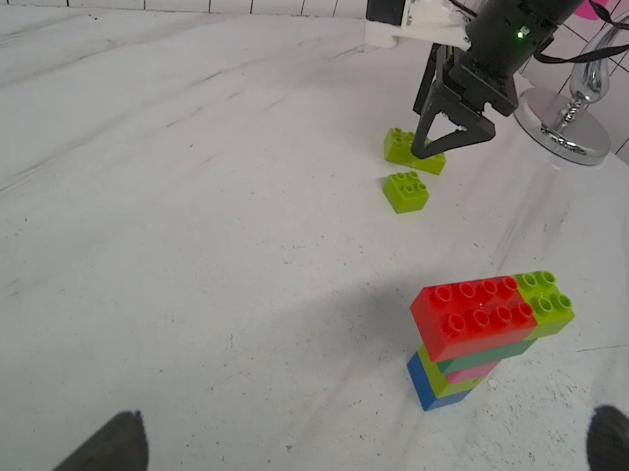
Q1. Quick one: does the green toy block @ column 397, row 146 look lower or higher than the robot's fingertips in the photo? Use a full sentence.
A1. In the photo, the green toy block @ column 397, row 146 appears higher than the robot's fingertips.

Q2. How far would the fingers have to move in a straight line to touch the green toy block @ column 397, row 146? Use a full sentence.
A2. Distance from the claw tips to the green toy block @ column 397, row 146 is estimated at 0.36 m.

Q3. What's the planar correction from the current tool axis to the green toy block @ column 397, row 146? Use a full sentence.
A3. Aligning the claw with the green toy block @ column 397, row 146 in the gripper's own frame takes 0.04 m right and 0.09 m down.

